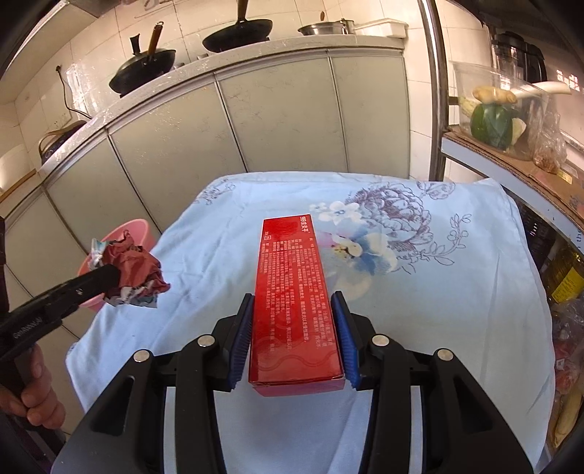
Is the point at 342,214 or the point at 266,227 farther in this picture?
the point at 342,214

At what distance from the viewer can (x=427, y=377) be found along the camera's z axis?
2.40 inches

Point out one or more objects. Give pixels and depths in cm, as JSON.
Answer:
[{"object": "cloth", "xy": [438, 291], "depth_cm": 16.9}, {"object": "long red box", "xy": [294, 302], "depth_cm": 11.3}, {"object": "wrapper", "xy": [133, 271], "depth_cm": 13.9}]

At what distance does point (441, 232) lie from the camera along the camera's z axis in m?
0.215

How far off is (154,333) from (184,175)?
0.618 m

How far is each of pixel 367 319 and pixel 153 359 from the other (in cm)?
9.2

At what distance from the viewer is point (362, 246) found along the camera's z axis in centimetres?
23.1

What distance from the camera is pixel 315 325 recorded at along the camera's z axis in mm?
99

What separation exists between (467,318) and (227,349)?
0.613 feet

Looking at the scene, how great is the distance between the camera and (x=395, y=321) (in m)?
0.162

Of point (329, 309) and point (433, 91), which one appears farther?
point (433, 91)

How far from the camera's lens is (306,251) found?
0.479 feet

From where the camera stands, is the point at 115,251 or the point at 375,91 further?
the point at 375,91

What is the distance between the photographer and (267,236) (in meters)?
0.165

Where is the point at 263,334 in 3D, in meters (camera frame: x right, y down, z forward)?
(-0.014, 0.045, 0.100)

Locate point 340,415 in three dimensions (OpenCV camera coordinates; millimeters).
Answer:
(33, 121, 119)

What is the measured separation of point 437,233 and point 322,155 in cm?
68.4

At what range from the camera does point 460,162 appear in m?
0.340
